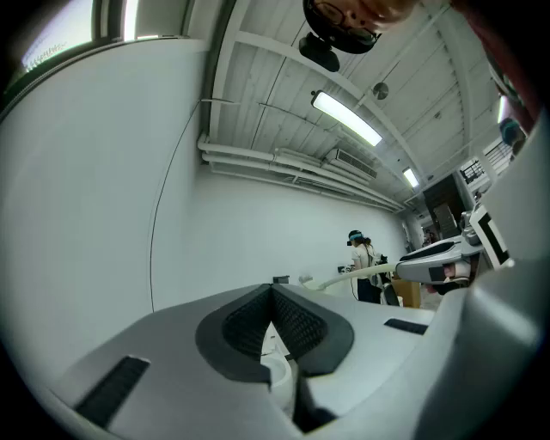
(1) What's the depth to point (271, 131)?
(1) 2.93 m
(2) 1.60 m
Solution: 2
(2) Estimate the camera's range to point (230, 133).
(1) 0.84 m
(2) 1.54 m
Solution: 2
(3) Tell me the distance between the camera and point (257, 221).
(1) 0.88 m
(2) 3.24 m
(3) 1.69 m
Solution: 3
